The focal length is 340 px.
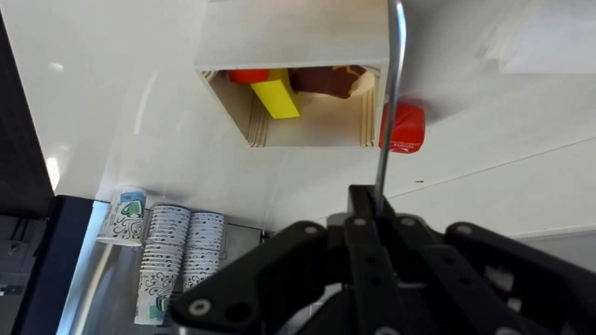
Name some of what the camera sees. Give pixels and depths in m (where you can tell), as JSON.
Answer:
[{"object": "spoon", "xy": [393, 93]}, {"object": "wooden box", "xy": [289, 36], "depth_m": 0.233}, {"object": "red cap", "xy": [403, 128], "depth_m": 0.347}]

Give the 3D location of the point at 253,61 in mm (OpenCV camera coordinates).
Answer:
(-31, -73, 230)

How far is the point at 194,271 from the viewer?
2.808 ft

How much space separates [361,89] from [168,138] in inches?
11.84

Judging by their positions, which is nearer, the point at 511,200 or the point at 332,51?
the point at 332,51

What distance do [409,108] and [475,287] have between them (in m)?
0.29

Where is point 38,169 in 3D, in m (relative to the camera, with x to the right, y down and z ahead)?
(-2.399, 0.002, 3.129)

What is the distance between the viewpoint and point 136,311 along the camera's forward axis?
78.5 centimetres

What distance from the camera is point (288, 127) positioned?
35.1cm

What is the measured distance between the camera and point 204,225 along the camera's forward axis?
891 millimetres

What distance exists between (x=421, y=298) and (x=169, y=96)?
374 millimetres

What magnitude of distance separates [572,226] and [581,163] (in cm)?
7.7

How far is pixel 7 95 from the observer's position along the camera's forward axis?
2074 mm

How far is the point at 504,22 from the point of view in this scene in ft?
0.84

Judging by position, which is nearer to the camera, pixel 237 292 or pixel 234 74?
pixel 237 292

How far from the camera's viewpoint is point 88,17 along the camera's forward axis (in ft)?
0.95

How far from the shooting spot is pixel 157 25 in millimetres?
290

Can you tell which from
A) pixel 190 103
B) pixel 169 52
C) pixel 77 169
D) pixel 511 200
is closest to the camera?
pixel 169 52
